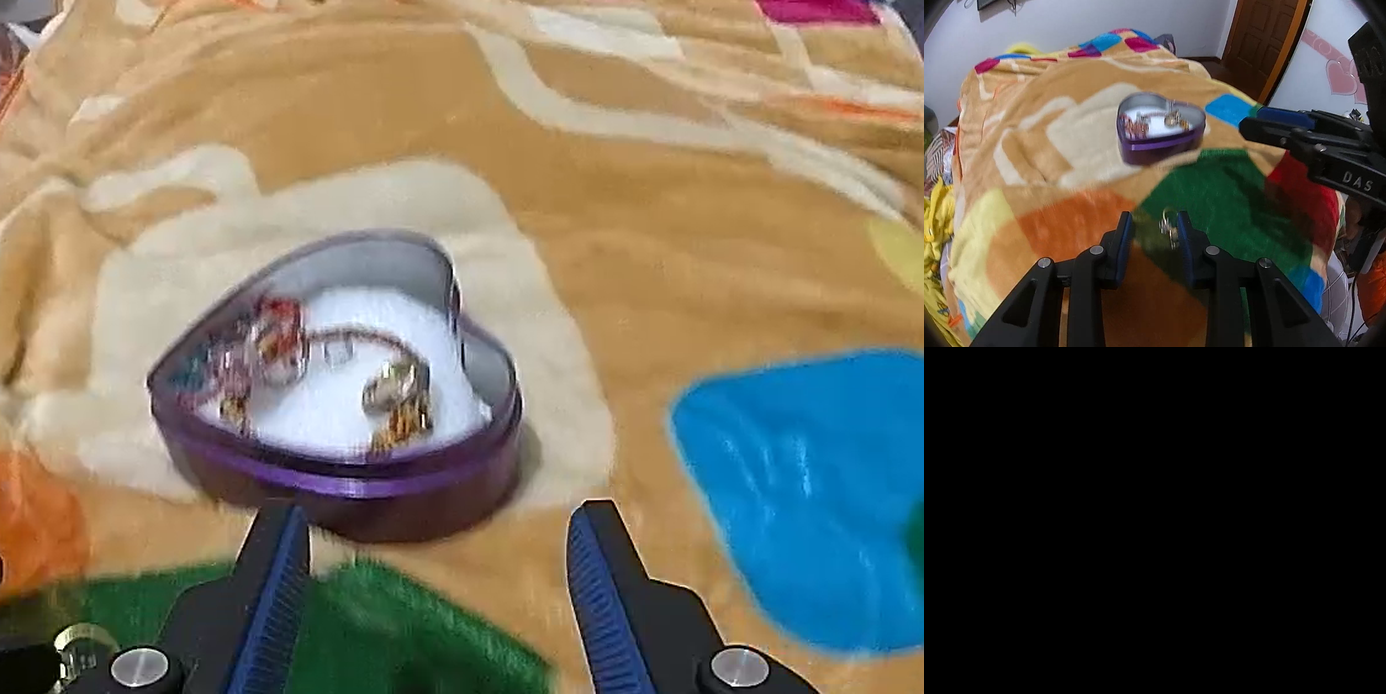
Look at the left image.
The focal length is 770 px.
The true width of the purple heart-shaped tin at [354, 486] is 88 mm.
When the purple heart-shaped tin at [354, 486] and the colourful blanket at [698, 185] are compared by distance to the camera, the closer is the purple heart-shaped tin.
